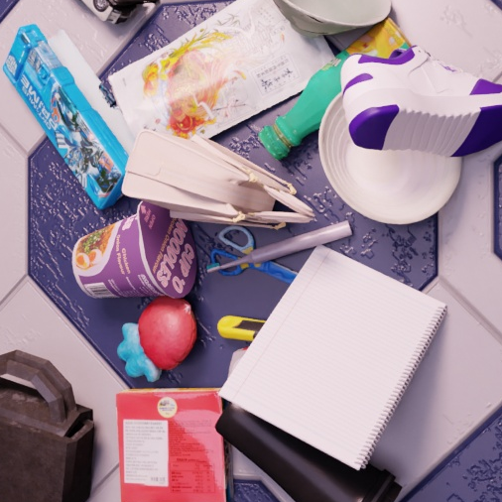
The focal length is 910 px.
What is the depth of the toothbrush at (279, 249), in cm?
113.2
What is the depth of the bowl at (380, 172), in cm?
107.1
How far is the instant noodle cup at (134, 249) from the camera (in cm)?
114.6
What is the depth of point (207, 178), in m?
1.02
